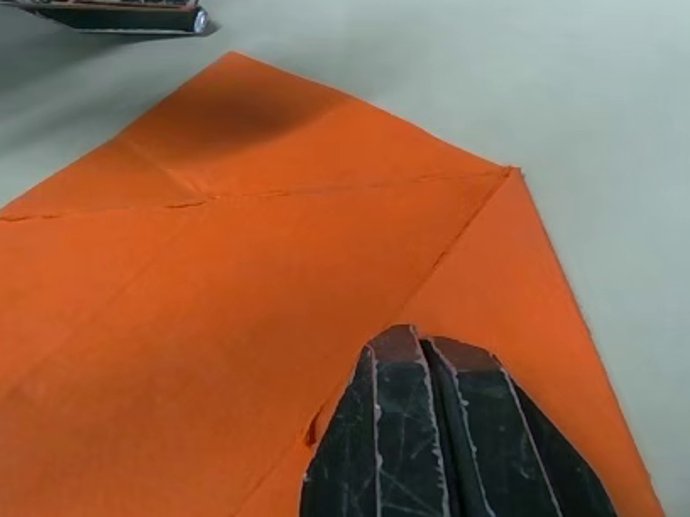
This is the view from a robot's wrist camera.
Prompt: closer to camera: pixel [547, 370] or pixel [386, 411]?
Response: pixel [386, 411]

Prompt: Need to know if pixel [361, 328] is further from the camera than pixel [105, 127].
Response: no

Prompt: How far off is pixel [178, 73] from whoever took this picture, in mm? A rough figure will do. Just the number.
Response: 156

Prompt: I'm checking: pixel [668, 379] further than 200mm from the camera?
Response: no

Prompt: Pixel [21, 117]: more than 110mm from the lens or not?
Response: yes

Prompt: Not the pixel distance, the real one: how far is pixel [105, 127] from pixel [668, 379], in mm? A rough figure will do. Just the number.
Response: 120

